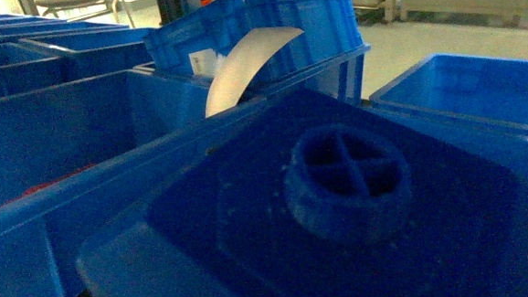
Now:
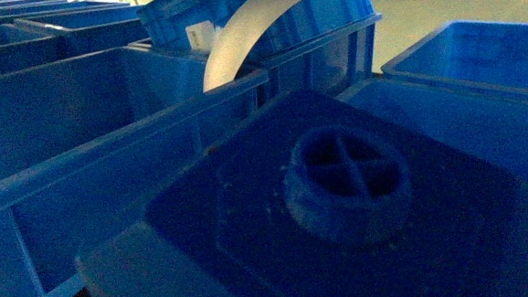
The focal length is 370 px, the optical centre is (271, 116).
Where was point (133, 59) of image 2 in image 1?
[138, 83]
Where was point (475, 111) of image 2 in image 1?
[453, 140]
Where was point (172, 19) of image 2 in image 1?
[176, 46]
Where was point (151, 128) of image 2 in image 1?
[163, 149]
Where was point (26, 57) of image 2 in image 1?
[31, 76]
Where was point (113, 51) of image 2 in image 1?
[119, 74]
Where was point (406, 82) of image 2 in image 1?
[393, 112]
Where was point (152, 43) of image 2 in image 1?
[155, 67]
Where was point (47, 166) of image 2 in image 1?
[73, 182]
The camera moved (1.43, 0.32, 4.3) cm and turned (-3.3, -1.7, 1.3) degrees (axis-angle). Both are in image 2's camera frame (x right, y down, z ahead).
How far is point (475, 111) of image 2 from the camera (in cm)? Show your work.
Same point in image 1: (453, 140)
Lens distortion: small
With the camera's turn undone = (453, 140) rotated by (3.3, 1.7, -1.3) degrees = (467, 115)
Shift in x = 467 - 475 = -8 px, too small to triangulate
Depth: about 41.2 cm
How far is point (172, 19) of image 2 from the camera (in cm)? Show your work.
Same point in image 1: (176, 46)
Lens distortion: small
With the camera's turn undone = (176, 46) rotated by (3.3, 1.7, -1.3) degrees = (185, 26)
Shift in x = 185 - 172 = 13 px
Pixels from centre = 185 - 271 = -86 px
Depth = (focal length * move right - pixels from centre * move ahead) / shift = (370 * 1.43 - (-86) * 4.3) / 13 = (529.1 - (-369.8)) / 13 = 898.9 / 13 = 69.1 cm
